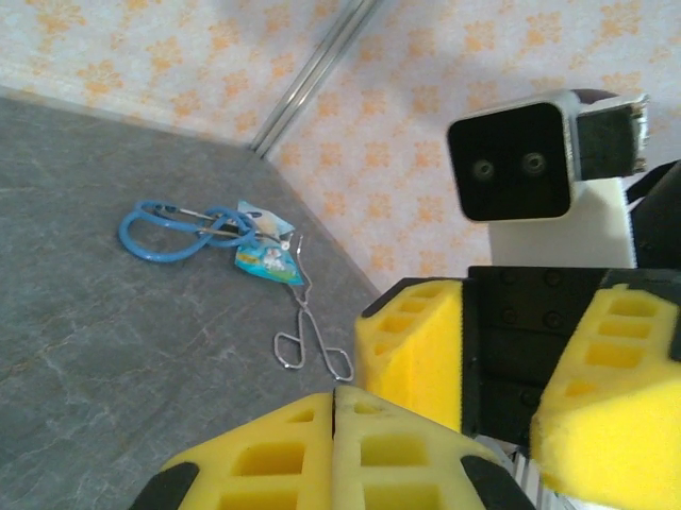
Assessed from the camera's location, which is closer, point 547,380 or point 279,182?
point 547,380

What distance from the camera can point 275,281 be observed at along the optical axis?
0.548 m

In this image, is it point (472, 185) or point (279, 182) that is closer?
point (472, 185)

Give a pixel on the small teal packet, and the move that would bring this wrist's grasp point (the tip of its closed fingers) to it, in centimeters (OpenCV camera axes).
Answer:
[267, 260], offset (-8.8, -2.8, 44.7)

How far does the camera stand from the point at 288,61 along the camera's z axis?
2.463ft

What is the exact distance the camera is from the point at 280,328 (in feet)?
1.598

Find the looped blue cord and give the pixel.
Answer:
(161,227)

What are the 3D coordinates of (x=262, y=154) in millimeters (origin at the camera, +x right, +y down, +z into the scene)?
(-150, -209, 859)

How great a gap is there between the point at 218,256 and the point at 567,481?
0.467 m

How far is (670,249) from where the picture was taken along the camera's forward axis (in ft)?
0.588

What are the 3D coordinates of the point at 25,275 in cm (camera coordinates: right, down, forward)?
(-24.3, 1.5, 32.5)

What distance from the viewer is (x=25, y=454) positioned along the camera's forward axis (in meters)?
0.247

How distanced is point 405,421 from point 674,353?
62 millimetres

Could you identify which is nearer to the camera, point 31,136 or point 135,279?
point 135,279

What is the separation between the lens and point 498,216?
0.527 ft

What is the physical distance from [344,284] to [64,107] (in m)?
0.451

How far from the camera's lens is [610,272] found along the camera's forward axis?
13.3 centimetres

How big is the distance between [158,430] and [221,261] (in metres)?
0.231

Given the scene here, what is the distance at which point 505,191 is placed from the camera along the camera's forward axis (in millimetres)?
156
